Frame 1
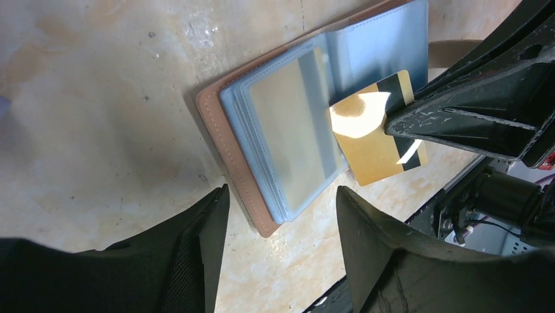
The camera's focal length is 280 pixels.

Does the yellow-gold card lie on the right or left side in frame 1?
Right
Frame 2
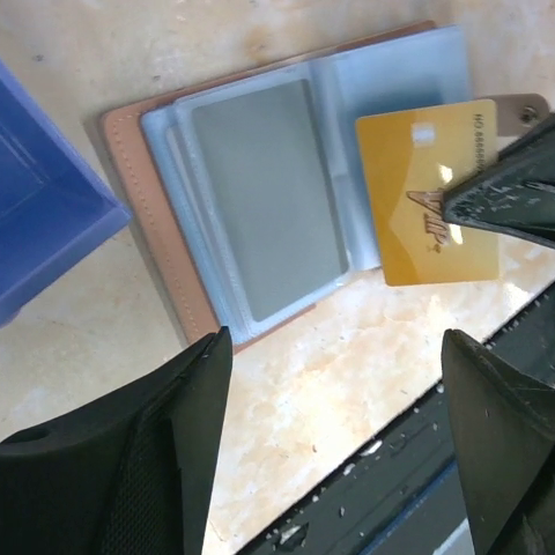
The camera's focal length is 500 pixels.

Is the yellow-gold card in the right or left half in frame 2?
Right
